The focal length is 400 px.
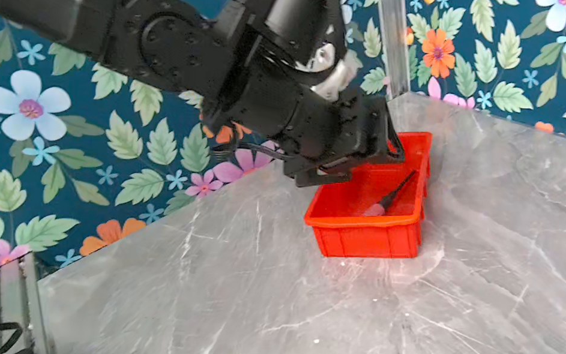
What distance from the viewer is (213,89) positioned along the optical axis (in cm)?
30.7

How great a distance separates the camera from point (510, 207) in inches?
18.05

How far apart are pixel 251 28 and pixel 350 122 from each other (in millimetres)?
115

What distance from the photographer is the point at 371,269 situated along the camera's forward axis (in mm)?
445

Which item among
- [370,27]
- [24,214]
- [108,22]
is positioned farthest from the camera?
[370,27]

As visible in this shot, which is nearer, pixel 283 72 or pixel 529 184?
pixel 283 72

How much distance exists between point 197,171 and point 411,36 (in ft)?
1.57

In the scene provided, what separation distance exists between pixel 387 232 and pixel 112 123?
1.473ft

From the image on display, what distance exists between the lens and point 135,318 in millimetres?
492

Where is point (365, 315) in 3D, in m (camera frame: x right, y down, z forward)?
(0.086, 0.133, 0.391)

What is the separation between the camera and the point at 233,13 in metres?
0.31

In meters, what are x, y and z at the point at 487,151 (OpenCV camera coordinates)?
(0.309, -0.037, 0.568)

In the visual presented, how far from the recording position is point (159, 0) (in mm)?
290

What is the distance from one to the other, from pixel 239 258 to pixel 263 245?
35mm

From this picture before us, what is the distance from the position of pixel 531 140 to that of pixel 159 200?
0.60m

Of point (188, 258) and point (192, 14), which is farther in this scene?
point (188, 258)

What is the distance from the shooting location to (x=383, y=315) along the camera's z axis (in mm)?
384

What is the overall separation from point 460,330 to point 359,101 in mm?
222

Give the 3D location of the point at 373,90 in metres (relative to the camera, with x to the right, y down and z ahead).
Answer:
(0.201, -0.173, 0.868)

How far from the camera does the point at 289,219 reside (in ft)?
1.88

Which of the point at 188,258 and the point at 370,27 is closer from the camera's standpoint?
the point at 188,258

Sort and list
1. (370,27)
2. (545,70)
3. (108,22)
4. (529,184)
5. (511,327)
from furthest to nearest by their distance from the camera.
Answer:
1. (370,27)
2. (545,70)
3. (529,184)
4. (511,327)
5. (108,22)

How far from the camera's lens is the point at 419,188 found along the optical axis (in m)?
0.45
